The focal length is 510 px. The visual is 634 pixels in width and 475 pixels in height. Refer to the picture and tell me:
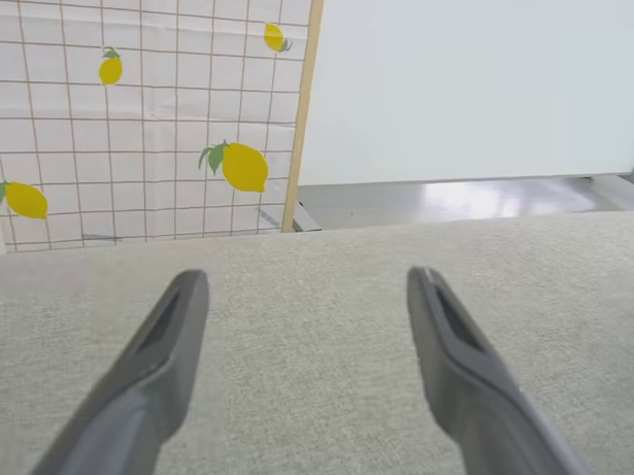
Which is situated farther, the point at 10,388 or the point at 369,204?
the point at 369,204

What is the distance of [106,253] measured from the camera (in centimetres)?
30.1

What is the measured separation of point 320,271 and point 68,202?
59.1 centimetres

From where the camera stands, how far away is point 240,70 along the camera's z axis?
2.487 feet

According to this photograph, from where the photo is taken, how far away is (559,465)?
65 millimetres

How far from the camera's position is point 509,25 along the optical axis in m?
1.124

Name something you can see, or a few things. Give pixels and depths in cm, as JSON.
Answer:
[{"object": "white panel", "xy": [506, 32], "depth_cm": 113.1}]

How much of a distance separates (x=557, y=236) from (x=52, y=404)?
0.389 metres

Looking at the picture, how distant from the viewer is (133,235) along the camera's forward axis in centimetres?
81.6

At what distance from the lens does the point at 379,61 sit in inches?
41.08

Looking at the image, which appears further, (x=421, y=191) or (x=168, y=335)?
(x=421, y=191)

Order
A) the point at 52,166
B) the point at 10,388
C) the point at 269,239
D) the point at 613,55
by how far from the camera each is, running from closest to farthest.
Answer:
the point at 10,388 → the point at 269,239 → the point at 52,166 → the point at 613,55

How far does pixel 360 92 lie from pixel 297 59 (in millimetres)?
305

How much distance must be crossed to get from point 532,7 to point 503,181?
1.584 ft

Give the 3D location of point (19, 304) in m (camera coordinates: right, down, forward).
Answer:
(-0.151, 0.034, 0.243)

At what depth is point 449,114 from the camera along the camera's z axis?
1.184m

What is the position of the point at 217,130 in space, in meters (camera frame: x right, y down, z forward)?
(-0.159, -0.170, 0.791)

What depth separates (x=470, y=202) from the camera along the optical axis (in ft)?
4.443
